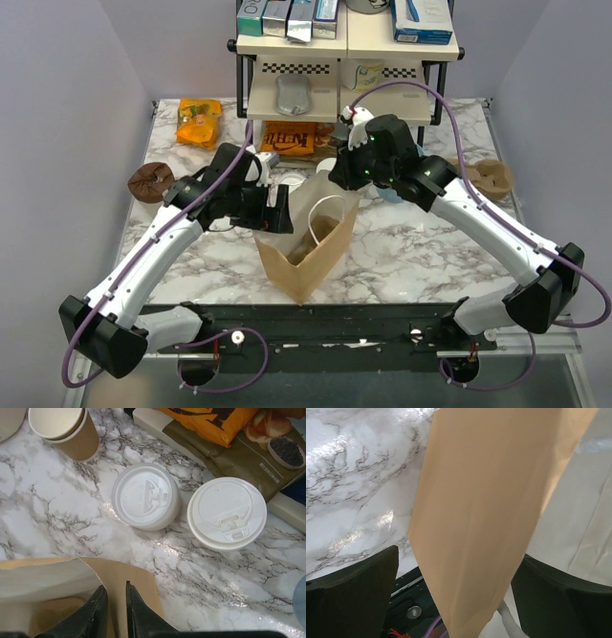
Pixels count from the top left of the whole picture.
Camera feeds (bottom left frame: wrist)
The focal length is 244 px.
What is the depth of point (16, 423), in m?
0.48
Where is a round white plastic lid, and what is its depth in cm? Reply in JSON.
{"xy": [226, 513], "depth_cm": 28.0}
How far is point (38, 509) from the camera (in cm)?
46.1
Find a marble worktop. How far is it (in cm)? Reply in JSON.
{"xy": [20, 513], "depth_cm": 47.0}
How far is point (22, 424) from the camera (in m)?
0.49
